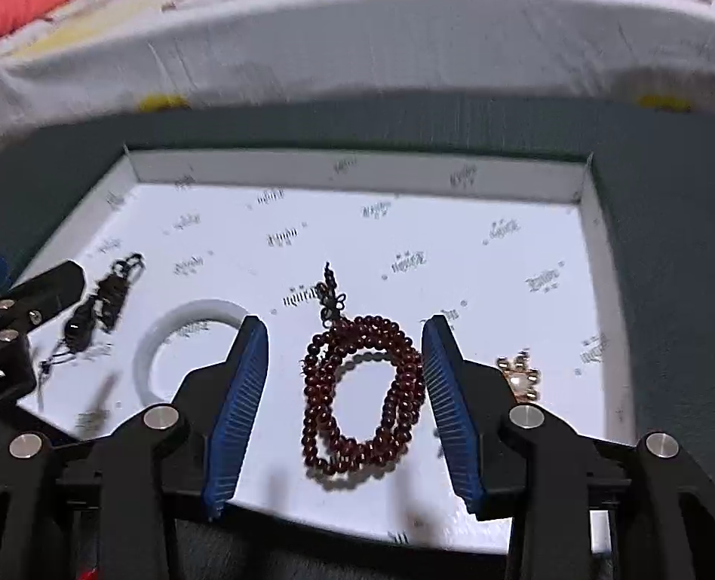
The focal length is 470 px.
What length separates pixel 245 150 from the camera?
0.949 ft

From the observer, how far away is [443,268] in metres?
0.24

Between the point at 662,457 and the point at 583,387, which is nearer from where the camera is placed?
the point at 662,457

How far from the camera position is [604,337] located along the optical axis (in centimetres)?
19.3

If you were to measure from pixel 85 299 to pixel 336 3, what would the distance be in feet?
1.18

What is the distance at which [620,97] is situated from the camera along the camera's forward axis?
0.39 m

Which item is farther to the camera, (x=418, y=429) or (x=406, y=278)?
(x=406, y=278)

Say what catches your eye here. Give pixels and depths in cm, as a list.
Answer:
- tray (357, 173): 28.1 cm

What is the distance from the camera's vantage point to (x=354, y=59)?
0.42 meters

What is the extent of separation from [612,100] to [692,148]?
11.2cm

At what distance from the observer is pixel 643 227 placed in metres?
0.25

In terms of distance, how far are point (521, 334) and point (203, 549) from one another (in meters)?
0.17

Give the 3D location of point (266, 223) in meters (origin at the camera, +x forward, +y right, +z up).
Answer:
(0.281, -0.056, 0.041)

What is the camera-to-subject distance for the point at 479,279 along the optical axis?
23.2 centimetres

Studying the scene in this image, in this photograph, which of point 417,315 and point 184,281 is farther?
point 184,281

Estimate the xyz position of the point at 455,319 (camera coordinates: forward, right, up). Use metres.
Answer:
(0.219, 0.046, -0.015)

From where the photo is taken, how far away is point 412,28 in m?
0.39

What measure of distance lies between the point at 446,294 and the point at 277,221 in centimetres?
11.6
